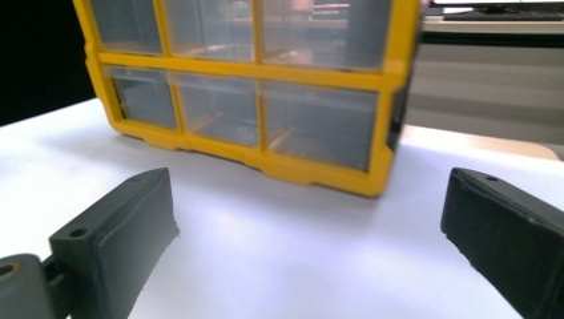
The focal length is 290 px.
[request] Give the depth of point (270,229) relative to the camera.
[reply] 25.1 cm
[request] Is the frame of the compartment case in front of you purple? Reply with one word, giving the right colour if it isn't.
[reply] Yellow
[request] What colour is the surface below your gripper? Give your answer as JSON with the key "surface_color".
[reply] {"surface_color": "white"}
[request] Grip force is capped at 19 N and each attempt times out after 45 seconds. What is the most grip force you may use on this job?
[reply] 19 N
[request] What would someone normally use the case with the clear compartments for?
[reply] It is normally used for storing and sorting small parts.
